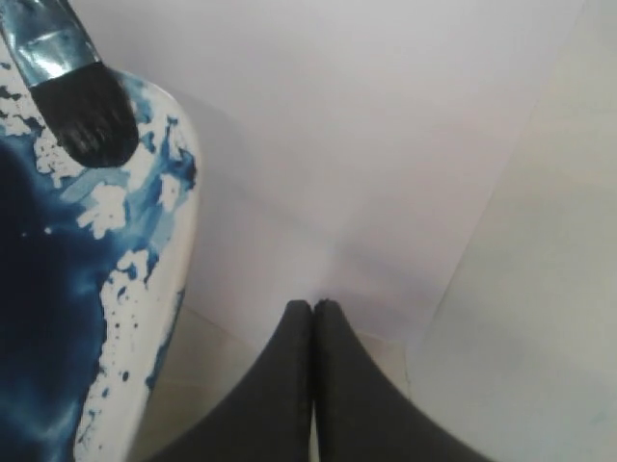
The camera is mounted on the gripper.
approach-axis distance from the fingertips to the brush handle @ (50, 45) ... 0.6 in
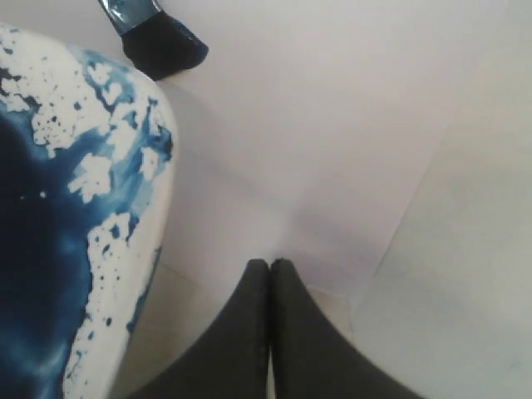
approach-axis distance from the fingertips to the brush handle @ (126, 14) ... 3.2 in
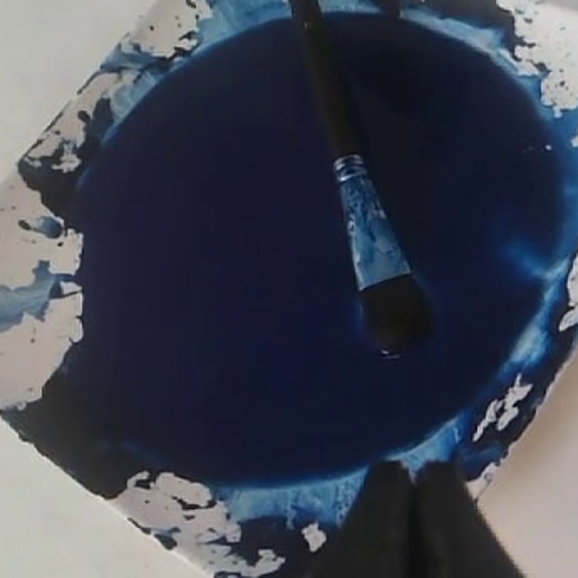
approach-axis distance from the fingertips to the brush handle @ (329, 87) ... 9.2 in
